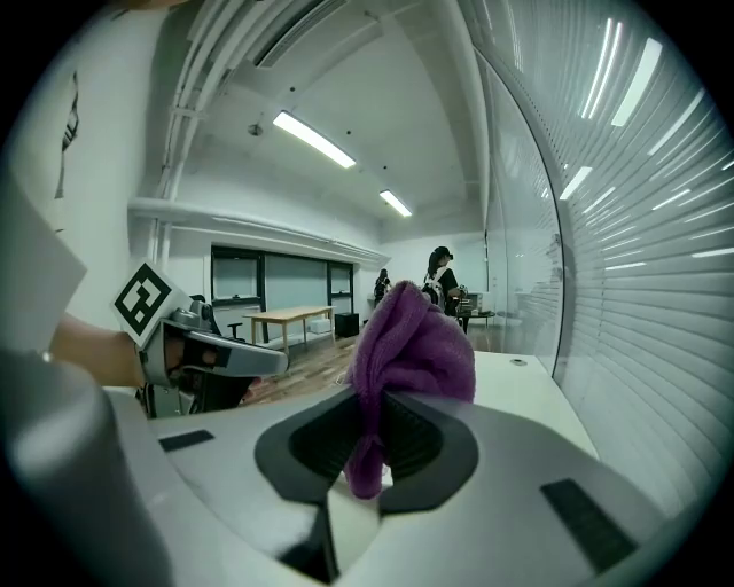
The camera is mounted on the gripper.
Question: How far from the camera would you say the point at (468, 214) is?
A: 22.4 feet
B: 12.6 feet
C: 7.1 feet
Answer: B

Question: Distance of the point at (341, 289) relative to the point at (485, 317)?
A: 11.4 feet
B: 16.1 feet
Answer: A

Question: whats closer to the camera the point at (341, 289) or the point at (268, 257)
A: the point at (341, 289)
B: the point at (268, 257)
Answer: B

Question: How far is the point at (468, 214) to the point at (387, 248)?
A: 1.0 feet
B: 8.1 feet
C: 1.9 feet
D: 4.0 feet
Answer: B

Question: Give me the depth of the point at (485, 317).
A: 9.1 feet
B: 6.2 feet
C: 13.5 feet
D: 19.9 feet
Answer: B

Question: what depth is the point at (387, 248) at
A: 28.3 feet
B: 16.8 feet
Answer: B

